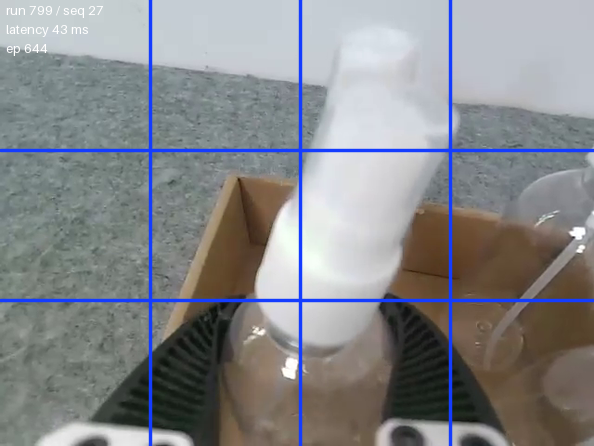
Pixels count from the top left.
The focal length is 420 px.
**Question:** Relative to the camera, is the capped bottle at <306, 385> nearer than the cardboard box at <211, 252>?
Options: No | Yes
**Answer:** Yes

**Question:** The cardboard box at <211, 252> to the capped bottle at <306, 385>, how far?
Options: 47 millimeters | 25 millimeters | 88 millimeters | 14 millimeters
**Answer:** 88 millimeters

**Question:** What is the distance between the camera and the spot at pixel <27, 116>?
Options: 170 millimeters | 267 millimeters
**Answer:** 267 millimeters

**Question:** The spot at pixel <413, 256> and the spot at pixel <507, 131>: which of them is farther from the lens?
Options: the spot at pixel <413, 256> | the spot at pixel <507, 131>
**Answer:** the spot at pixel <507, 131>

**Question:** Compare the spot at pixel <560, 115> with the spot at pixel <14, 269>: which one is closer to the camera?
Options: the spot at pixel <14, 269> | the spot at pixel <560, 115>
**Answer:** the spot at pixel <14, 269>

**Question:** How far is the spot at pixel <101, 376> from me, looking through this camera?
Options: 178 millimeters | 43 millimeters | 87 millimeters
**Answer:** 178 millimeters

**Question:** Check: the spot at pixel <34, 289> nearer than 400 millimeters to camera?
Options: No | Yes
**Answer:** Yes

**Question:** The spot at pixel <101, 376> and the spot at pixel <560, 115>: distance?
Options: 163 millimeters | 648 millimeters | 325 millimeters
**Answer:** 325 millimeters

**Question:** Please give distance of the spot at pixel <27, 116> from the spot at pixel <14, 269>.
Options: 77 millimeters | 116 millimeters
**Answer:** 116 millimeters

